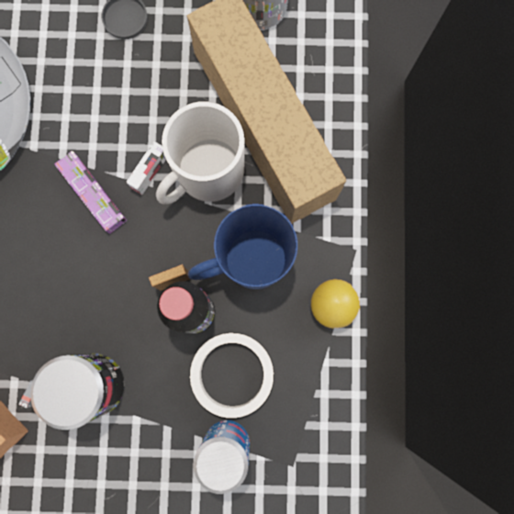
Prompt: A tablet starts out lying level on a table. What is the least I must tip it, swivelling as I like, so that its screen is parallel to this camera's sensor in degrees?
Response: 8°

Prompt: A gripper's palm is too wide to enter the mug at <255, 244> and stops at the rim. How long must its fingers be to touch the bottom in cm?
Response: 11 cm

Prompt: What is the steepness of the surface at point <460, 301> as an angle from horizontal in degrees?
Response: 90°

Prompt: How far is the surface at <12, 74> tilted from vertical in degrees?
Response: 66°

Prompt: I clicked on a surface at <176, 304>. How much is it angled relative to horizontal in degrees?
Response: 0°

